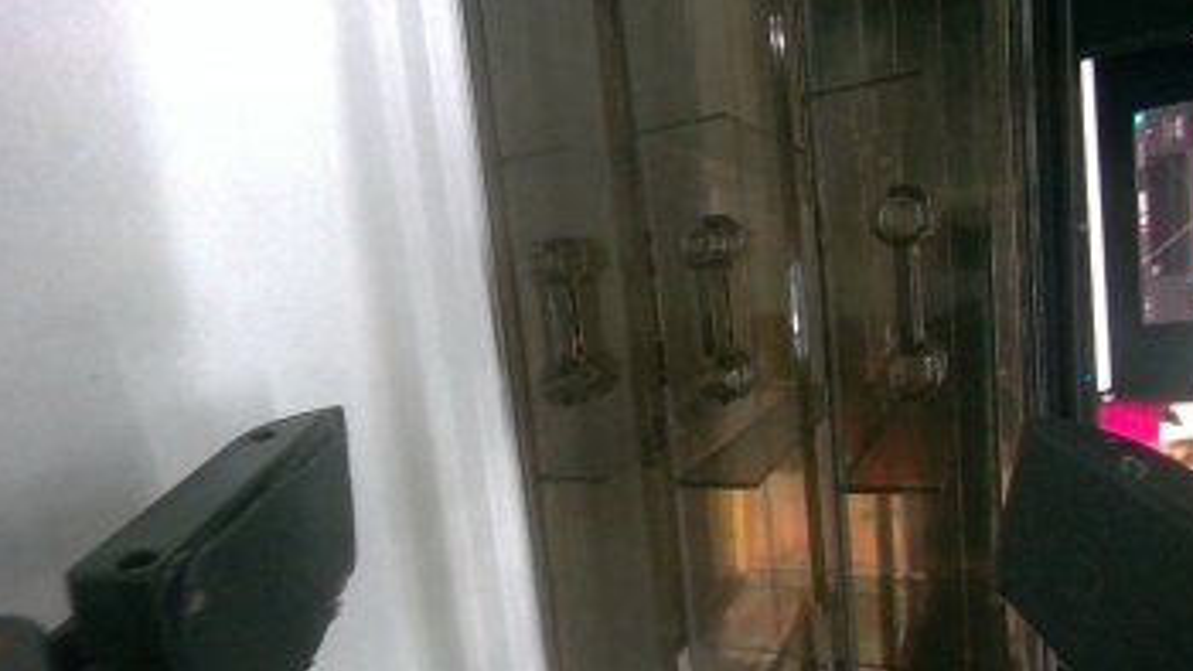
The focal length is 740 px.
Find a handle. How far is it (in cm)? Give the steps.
Pixel: (904, 212)
Edges: (902, 185), (917, 399)
Span in the image = √((917 - 902)² + (399 - 185)²) = 215 px
Actual span ≈ 3.7 cm
Depth = focal length × actual span / span in the image = 740 × 3.7 / 215 = 12.7 cm
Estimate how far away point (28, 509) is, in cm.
8.7
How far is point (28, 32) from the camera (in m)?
0.088
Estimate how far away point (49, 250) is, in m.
0.090
